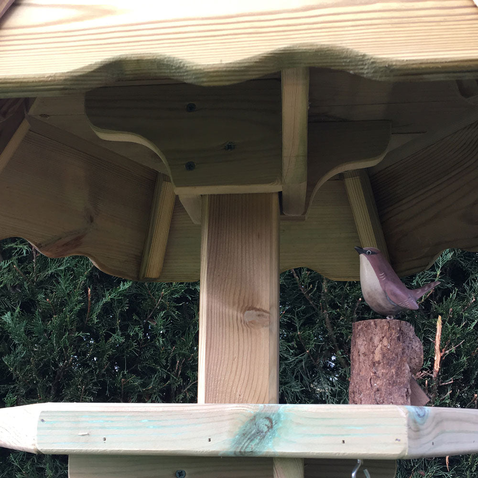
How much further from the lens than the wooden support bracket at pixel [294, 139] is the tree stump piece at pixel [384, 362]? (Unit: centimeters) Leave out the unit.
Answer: 13.9
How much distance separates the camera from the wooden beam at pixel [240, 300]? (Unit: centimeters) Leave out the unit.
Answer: 73.8
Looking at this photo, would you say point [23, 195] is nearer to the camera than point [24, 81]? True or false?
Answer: False
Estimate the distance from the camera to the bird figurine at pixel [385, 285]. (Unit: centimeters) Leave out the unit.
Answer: 84.3
